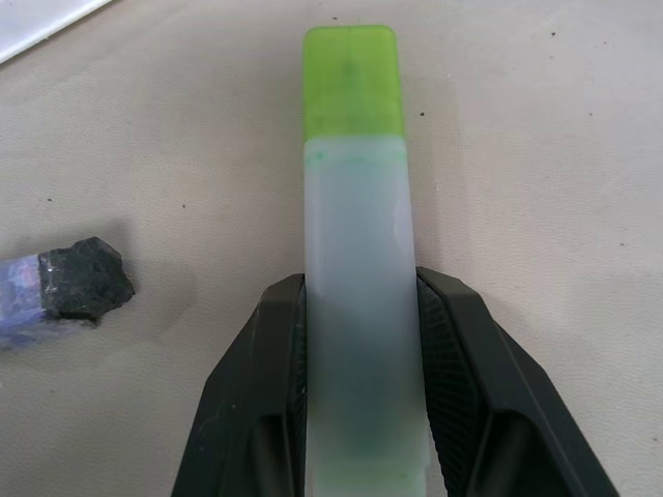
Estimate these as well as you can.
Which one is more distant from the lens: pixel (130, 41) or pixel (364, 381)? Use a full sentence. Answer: Between pixel (130, 41) and pixel (364, 381), the one lying at greater depth is pixel (130, 41).
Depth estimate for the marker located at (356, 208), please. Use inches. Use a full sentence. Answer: By my estimate, the marker located at (356, 208) is 3.4 inches from the camera.
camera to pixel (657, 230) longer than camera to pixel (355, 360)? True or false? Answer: true
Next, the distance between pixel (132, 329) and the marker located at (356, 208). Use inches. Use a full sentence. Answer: The direct distance between pixel (132, 329) and the marker located at (356, 208) works out to 2.4 inches.
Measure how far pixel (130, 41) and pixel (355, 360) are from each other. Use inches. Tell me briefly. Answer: Pixel (130, 41) and pixel (355, 360) are 4.5 inches apart.
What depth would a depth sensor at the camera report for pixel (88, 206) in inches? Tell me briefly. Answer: By my estimate, pixel (88, 206) is 4.2 inches from the camera.
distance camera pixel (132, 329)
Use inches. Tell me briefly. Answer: Looking through the camera, pixel (132, 329) is about 3.8 inches away.
